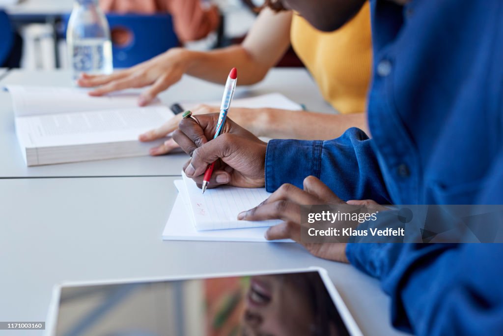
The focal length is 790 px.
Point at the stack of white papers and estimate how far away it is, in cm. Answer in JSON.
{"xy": [214, 214], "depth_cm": 81.9}
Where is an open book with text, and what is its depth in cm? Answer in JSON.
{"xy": [80, 124], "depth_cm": 104.6}
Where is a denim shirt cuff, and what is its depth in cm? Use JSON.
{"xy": [291, 162], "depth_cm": 88.8}
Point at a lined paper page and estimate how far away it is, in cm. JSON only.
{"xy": [224, 206], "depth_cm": 83.8}
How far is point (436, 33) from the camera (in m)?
0.661
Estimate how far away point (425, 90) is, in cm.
67.7
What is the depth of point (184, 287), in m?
0.699
